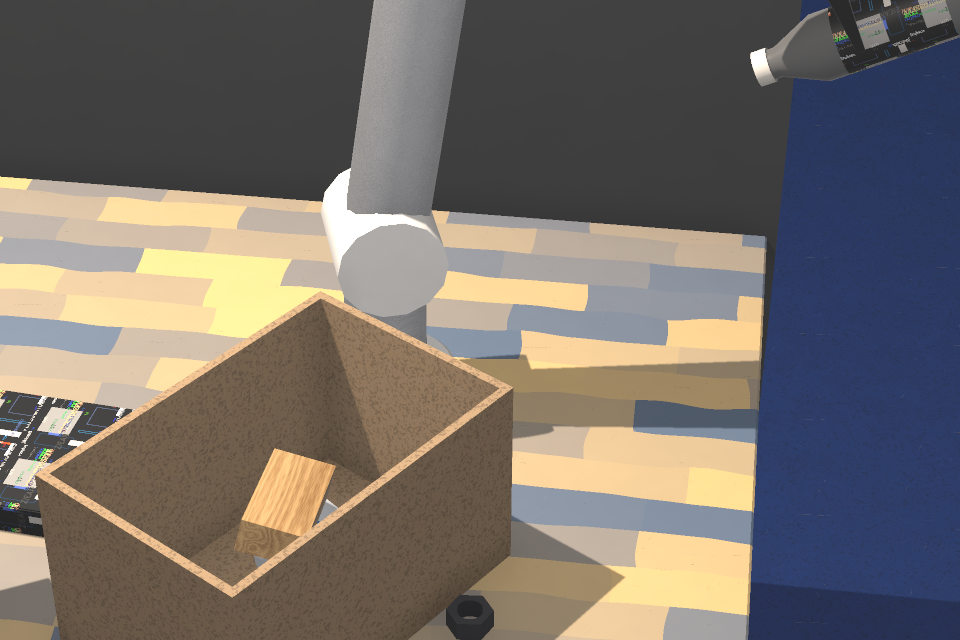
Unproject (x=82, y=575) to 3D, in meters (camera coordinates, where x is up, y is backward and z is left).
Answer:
(-0.186, -1.521, 0.290)

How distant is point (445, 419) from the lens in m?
1.644

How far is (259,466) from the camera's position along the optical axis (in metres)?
1.700

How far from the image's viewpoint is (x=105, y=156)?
2.115m

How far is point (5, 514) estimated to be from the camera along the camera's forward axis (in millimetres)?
1693

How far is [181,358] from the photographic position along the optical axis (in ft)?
6.218

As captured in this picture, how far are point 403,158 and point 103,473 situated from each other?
34.9 cm

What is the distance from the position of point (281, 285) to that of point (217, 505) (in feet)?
1.198

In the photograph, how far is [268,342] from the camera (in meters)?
1.645

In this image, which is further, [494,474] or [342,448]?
[342,448]

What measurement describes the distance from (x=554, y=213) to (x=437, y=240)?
0.394 metres

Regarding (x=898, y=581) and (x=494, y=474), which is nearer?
(x=494, y=474)

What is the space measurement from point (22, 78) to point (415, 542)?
30.47 inches

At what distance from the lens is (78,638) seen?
157.3 cm

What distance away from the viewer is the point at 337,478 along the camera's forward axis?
69.07 inches

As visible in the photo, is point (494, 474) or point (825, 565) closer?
point (494, 474)

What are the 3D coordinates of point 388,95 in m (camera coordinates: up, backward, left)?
(0.177, -1.642, 0.072)

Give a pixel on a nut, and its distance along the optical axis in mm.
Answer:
(469, 625), 1594 mm
